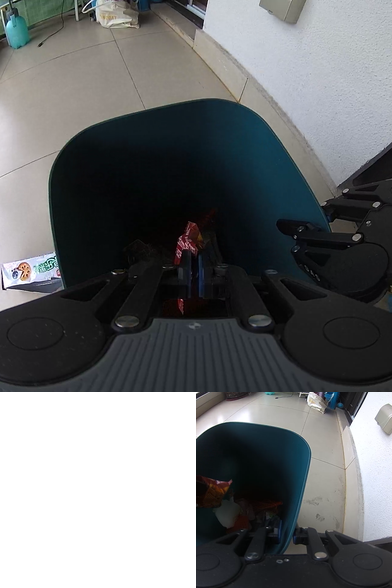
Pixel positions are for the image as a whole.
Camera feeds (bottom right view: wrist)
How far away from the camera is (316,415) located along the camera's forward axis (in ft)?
2.79

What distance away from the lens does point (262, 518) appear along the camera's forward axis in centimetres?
33.1

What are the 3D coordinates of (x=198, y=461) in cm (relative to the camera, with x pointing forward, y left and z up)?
(16.4, 18.9, 6.1)

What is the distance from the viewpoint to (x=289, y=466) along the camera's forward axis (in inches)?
9.23

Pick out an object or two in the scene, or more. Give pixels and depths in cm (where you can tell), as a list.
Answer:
- beige box [389, 418]
- plant pot [235, 394]
- white wall [382, 466]: 29.8 cm

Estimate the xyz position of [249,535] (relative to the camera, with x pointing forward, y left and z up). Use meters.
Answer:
(0.080, 0.035, -0.036)

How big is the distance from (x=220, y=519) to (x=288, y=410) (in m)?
0.95

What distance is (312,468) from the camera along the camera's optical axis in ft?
1.73

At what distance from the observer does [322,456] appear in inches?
23.05

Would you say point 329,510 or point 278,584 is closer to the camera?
point 278,584

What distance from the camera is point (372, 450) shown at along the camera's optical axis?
37.5 centimetres

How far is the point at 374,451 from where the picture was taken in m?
0.36

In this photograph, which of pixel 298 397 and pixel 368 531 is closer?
pixel 368 531

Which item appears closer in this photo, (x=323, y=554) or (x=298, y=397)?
(x=323, y=554)

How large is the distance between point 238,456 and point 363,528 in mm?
433

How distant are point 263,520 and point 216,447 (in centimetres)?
23.9

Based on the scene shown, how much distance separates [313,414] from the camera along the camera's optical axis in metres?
0.85

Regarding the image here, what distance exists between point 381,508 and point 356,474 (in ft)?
0.69
